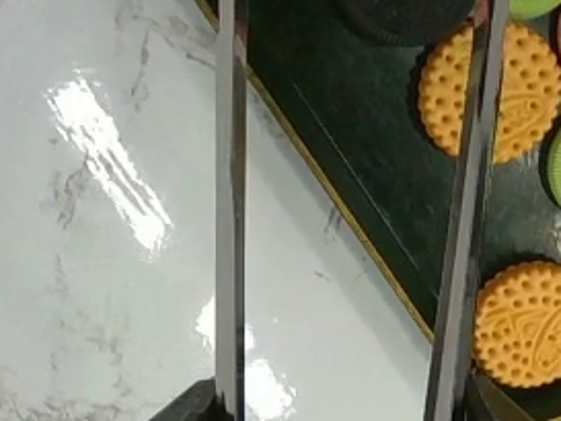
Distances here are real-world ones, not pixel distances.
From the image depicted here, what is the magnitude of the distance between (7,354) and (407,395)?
14.9 centimetres

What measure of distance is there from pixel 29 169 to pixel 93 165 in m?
0.021

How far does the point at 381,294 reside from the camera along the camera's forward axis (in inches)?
11.68

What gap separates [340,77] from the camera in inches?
10.78

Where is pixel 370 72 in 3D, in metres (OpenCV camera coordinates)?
(0.031, -0.046, 0.274)

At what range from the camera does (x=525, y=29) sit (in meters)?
0.262

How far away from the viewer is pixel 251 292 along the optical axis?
0.293 metres

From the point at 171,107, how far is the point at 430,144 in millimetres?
89

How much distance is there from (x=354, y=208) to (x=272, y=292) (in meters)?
0.044

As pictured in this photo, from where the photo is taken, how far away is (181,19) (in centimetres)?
27.1

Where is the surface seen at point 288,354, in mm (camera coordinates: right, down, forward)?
(3, 54, 300)

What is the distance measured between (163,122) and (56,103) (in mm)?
35

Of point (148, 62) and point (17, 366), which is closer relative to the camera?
point (148, 62)

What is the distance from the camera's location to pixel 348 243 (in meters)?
0.291

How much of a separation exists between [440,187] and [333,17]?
0.225 feet

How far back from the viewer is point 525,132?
269mm

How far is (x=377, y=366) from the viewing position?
0.303 metres

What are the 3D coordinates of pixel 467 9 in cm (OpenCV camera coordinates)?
(5.8, -6.2, 25.2)

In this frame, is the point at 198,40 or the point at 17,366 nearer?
the point at 198,40

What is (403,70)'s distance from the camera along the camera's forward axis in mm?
274
